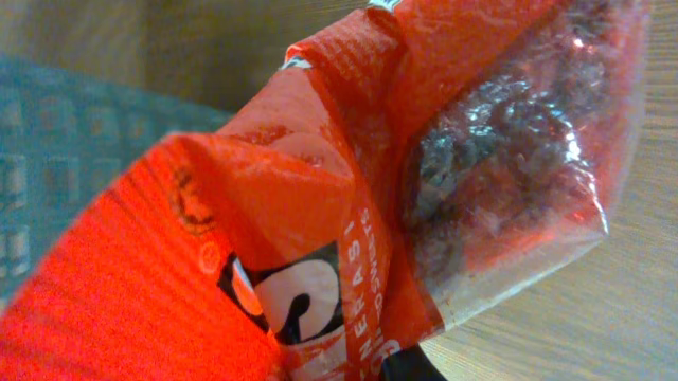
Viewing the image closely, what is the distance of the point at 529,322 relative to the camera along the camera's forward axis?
0.24m

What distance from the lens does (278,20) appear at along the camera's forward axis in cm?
38.2

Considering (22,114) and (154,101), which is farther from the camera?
(154,101)

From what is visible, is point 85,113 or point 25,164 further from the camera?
point 85,113

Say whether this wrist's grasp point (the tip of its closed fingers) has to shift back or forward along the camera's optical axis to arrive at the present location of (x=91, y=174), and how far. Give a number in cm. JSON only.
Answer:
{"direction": "forward", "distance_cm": 11.1}

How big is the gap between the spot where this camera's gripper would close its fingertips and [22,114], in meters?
0.21

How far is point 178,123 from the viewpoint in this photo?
0.26m

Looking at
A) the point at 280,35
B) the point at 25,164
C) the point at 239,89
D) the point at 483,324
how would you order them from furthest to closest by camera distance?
1. the point at 239,89
2. the point at 280,35
3. the point at 483,324
4. the point at 25,164

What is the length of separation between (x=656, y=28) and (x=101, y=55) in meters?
0.77

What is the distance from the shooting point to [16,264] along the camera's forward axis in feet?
0.61

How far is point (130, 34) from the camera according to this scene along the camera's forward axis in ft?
2.10

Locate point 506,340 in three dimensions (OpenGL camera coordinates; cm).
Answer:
(12.4, -11.0, -25.3)

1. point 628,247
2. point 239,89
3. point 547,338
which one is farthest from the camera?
point 239,89

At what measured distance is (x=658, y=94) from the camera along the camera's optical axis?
19.4 centimetres

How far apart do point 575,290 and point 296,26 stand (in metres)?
0.34

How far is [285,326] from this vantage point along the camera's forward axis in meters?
0.07

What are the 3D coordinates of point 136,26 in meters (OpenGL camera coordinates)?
(-0.364, 0.294, -0.607)

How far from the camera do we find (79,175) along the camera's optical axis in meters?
0.20

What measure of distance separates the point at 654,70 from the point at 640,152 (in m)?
0.05

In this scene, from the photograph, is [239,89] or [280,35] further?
[239,89]

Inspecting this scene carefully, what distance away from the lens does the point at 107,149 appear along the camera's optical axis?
0.21 metres

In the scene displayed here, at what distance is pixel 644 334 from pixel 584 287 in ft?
0.12

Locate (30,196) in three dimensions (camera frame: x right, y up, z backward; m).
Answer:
(-0.170, -0.003, -0.186)

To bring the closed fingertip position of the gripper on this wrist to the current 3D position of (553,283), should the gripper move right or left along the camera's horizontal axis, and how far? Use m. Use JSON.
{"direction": "right", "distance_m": 0.146}

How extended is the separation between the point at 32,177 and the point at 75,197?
0.02m

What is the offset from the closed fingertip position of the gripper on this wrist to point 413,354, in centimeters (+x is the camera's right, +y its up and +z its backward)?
(1.4, 0.4, 3.3)

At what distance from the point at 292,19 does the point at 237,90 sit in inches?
4.65
